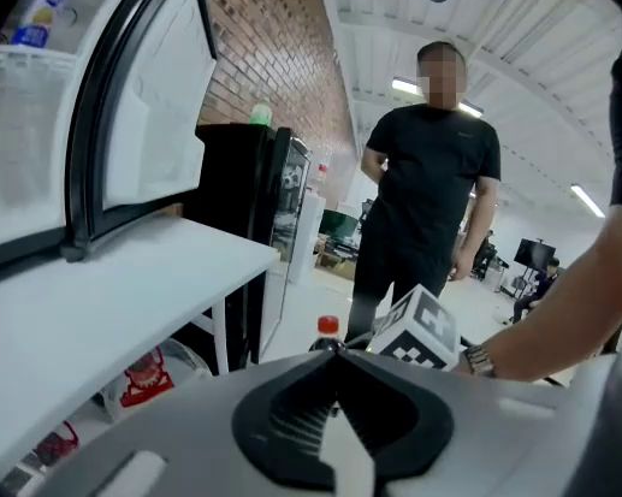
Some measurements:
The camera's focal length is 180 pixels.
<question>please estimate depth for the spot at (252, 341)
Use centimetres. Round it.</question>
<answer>Estimated at 78cm.</answer>
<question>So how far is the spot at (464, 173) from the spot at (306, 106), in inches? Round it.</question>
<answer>Close to 58in.</answer>
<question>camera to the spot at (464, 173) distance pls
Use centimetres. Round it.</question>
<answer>Looks like 50cm.</answer>
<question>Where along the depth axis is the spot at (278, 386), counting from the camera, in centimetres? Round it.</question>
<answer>6cm or so.</answer>
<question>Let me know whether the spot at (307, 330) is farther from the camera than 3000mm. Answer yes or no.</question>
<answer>No</answer>
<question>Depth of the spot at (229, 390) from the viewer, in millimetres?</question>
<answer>About 60mm.</answer>
